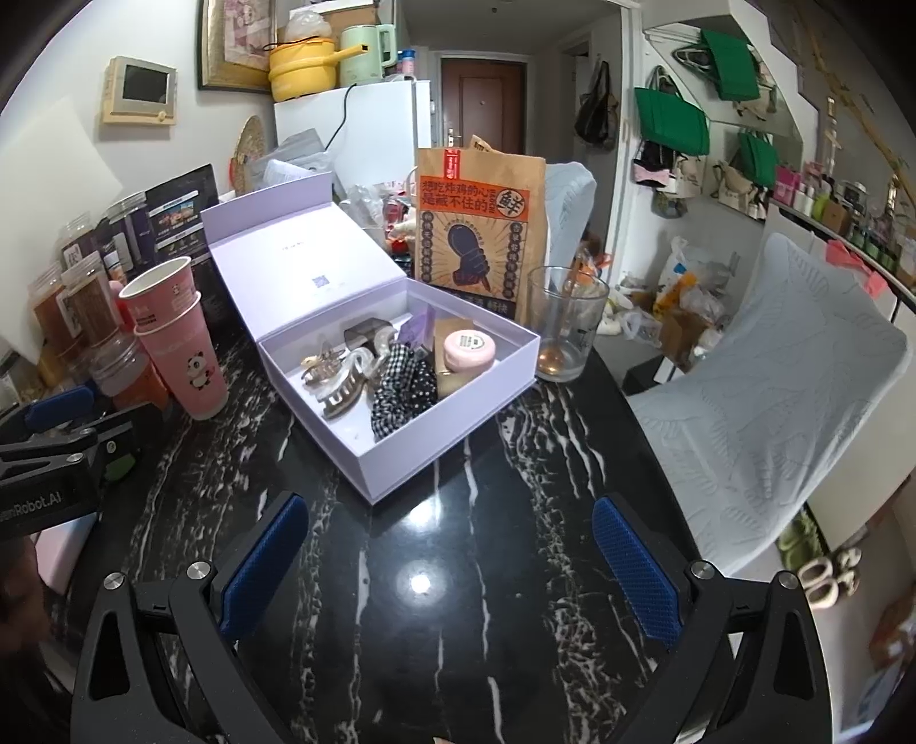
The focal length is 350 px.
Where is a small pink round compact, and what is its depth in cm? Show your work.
Pixel: (469, 349)
Endpoints: (443, 351), (495, 350)
Size in pixels = √((495 − 443)² + (351 − 350)²) = 52 px
Physical size ≈ 4.8 cm
Depth = focal length × physical size ÷ size in pixels = 350 × 4.8 ÷ 52 = 32.3 cm
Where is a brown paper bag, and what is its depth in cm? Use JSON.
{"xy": [481, 220], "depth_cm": 38.1}
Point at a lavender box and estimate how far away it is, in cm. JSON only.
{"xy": [300, 269], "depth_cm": 42.1}
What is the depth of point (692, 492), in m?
0.548
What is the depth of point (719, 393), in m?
0.620
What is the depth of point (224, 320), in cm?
48.1
